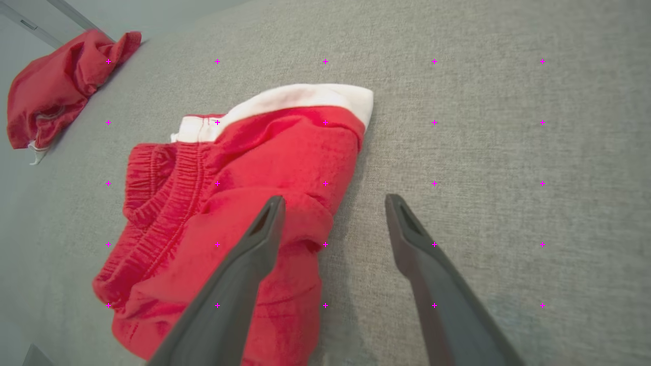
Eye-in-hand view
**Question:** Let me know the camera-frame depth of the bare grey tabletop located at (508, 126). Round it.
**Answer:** 13 cm

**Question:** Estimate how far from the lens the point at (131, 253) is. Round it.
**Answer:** 14 cm

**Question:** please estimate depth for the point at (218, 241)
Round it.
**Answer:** 12 cm

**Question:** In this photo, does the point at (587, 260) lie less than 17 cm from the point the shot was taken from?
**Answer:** Yes

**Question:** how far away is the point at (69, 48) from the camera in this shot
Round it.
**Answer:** 39 cm

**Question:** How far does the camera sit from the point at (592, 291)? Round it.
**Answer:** 10 cm

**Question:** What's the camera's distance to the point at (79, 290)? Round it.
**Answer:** 23 cm

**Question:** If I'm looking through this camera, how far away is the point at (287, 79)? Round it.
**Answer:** 21 cm

